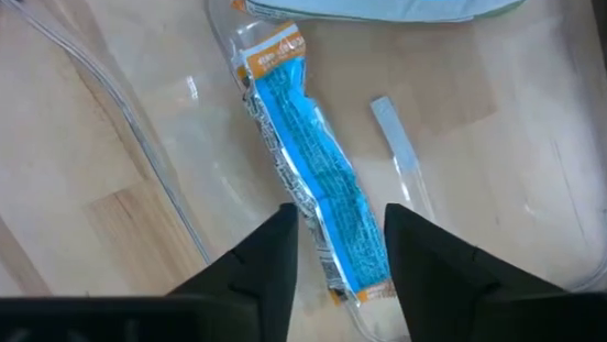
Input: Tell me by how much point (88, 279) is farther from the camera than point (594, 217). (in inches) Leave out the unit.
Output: 1.1
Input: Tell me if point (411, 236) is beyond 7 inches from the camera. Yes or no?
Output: no
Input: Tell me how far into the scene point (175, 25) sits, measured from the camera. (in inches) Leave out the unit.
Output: 6.6
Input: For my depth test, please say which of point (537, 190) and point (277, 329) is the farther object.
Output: point (537, 190)
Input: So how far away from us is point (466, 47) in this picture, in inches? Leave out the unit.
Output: 6.3
